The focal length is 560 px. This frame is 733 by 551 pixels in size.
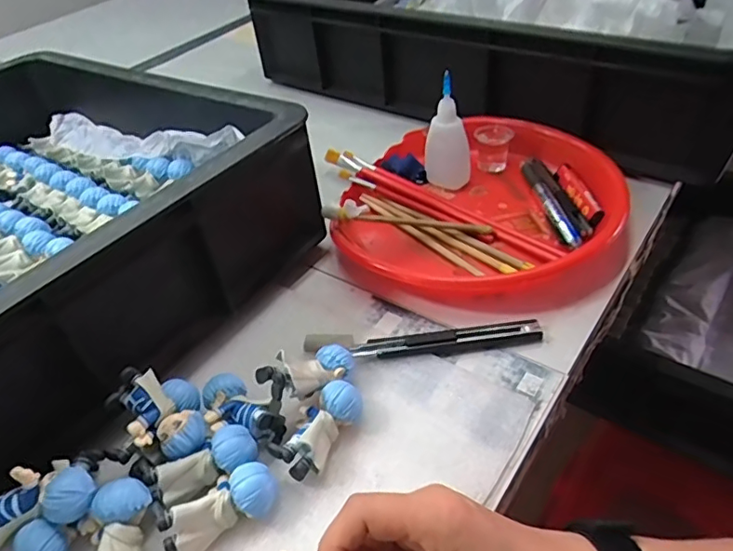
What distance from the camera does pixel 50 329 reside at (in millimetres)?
305

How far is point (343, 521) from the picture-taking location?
0.242 m

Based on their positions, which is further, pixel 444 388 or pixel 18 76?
pixel 18 76

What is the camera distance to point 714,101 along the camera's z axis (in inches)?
17.83

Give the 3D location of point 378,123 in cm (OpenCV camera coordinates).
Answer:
(1.4, -18.6, 68.1)

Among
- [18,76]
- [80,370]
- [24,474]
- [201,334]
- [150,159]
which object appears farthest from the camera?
[18,76]

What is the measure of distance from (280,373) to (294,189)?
0.172 meters

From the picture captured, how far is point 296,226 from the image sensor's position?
46.6cm

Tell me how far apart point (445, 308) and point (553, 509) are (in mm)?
654

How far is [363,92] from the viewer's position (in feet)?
2.246

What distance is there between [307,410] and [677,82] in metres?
0.391

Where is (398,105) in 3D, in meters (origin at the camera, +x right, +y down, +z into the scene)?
(0.038, -0.202, 0.663)

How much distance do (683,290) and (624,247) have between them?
1.013ft

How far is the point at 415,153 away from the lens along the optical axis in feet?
1.858

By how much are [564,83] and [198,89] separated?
32.7 cm

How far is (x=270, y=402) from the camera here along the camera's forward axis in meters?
0.337

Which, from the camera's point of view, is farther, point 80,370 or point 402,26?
point 402,26

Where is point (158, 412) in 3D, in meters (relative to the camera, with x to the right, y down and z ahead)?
(-0.123, 0.081, 0.329)

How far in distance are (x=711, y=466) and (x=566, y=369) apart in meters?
0.342

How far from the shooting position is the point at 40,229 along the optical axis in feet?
1.523

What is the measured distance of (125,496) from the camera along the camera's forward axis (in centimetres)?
29.7

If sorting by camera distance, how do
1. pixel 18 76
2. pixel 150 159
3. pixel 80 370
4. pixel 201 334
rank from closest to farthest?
1. pixel 80 370
2. pixel 201 334
3. pixel 150 159
4. pixel 18 76

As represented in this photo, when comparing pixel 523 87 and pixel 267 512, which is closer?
pixel 267 512
